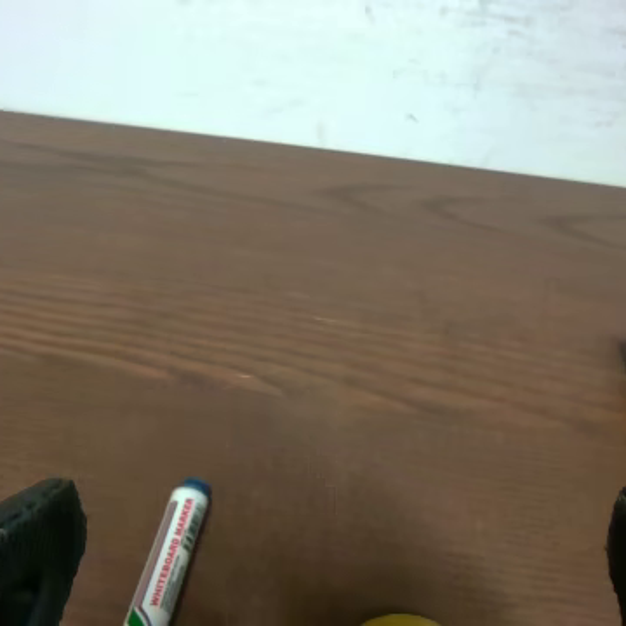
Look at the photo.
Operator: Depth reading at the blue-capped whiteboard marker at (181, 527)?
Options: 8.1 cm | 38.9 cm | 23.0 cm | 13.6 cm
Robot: 23.0 cm
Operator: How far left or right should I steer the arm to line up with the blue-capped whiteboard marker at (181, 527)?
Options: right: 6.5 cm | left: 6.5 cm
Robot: left: 6.5 cm
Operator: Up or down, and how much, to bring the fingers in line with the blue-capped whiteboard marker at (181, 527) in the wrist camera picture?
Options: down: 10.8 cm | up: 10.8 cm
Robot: down: 10.8 cm
